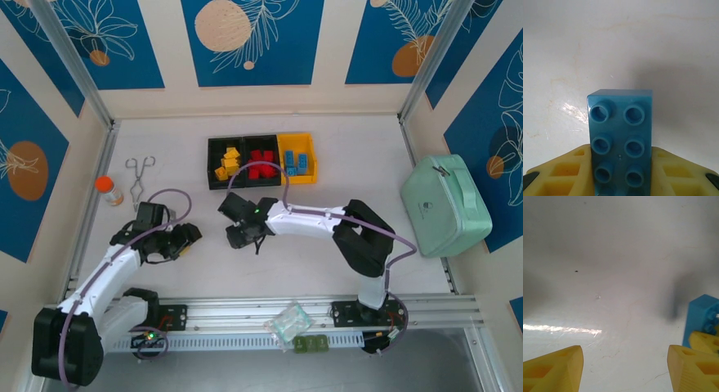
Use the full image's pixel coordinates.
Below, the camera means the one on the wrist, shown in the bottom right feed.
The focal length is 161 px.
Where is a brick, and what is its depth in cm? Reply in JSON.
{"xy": [702, 318], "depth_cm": 16.2}
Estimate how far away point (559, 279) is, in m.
0.116
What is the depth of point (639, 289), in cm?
16.7
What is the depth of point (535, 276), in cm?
10.6
